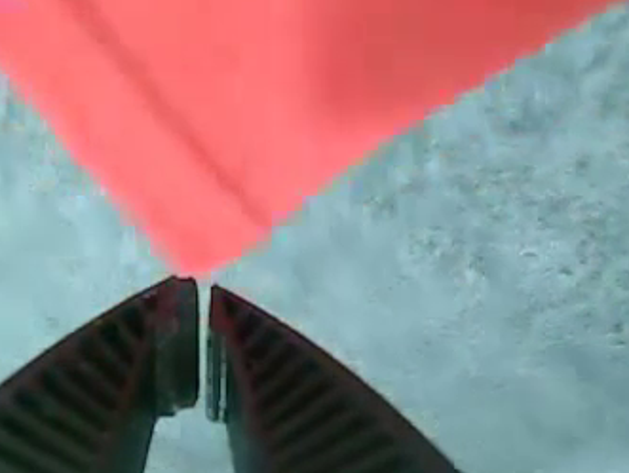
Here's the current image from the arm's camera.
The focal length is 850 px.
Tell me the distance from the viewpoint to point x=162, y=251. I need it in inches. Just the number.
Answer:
8.1
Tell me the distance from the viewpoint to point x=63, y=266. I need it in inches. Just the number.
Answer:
8.2
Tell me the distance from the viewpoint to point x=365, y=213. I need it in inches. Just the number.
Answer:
7.9
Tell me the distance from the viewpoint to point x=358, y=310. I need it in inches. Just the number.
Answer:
8.6
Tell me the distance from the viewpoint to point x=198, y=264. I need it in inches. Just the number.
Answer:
8.2
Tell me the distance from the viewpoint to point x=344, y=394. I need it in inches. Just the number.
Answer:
4.2
